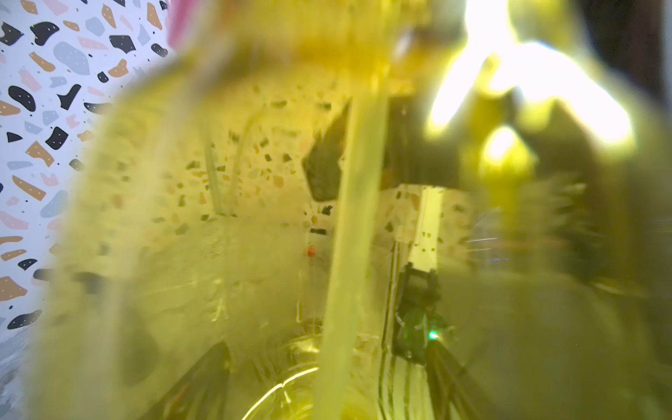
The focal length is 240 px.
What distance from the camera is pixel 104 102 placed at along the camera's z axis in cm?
54.8

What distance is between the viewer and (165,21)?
24.82 inches

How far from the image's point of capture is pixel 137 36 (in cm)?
58.1

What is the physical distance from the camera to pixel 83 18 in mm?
498

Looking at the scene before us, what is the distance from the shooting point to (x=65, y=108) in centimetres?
49.7

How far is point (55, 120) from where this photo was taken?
0.489 m

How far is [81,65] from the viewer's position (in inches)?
19.94

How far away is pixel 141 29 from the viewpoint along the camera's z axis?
58.8 centimetres

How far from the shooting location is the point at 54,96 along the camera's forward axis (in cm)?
47.9
